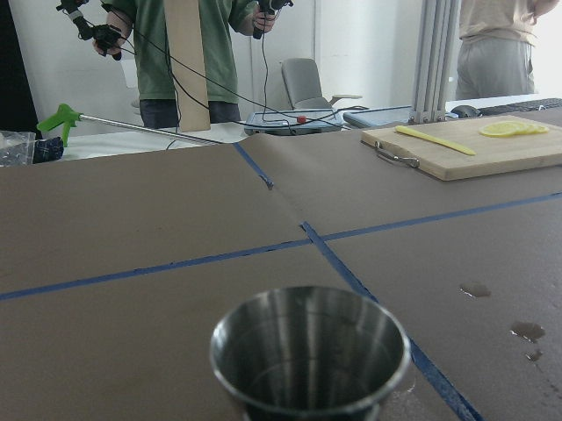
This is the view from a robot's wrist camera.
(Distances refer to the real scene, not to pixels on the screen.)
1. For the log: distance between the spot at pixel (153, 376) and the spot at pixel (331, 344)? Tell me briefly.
approx 11.3 centimetres
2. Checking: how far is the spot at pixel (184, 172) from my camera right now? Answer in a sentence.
The spot at pixel (184, 172) sits about 59.8 centimetres away.
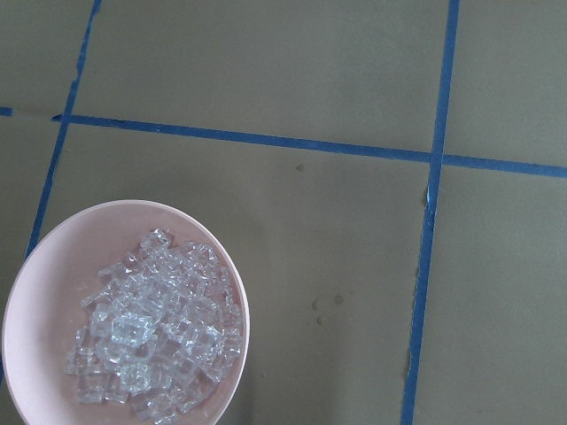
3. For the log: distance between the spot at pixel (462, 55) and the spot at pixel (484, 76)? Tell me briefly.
approx 3.1 centimetres
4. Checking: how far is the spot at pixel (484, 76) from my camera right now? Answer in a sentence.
The spot at pixel (484, 76) sits about 40.6 centimetres away.
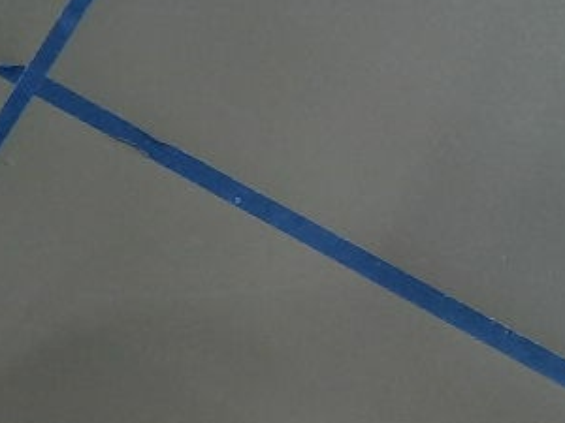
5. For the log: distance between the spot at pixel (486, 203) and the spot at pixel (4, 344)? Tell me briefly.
approx 21.7 centimetres
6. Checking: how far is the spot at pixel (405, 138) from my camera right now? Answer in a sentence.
The spot at pixel (405, 138) sits about 37.5 centimetres away.
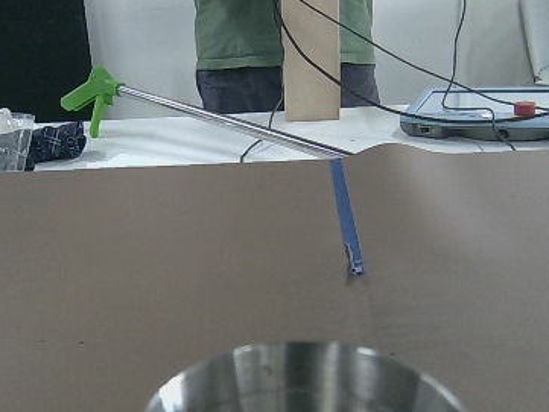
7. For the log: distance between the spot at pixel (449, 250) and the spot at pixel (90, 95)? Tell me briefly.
approx 89.8 centimetres
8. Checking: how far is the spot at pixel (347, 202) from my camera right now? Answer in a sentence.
The spot at pixel (347, 202) sits about 53.6 centimetres away.
